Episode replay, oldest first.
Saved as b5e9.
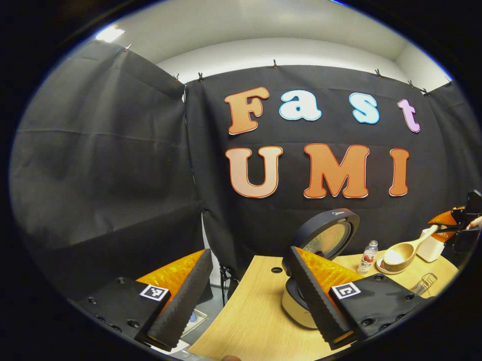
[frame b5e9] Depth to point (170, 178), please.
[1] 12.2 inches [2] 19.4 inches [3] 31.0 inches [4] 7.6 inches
[3]
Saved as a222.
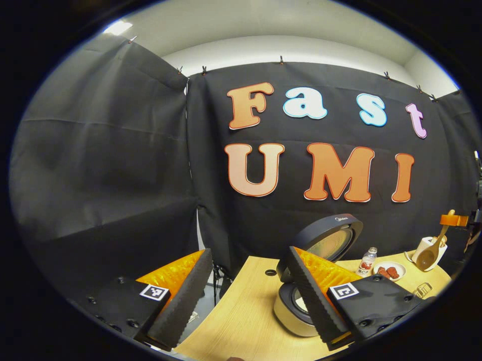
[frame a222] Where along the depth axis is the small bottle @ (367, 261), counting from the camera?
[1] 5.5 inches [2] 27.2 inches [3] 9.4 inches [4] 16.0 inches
[4]
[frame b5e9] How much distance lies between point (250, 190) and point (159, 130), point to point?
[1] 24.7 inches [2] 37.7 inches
[1]
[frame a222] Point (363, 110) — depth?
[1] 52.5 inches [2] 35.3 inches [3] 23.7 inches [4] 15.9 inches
[3]
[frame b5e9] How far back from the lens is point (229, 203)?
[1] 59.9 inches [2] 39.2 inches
[2]
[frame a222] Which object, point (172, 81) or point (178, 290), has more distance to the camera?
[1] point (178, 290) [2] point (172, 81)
[2]
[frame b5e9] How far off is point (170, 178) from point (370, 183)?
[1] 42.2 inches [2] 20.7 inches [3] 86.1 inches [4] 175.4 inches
[1]
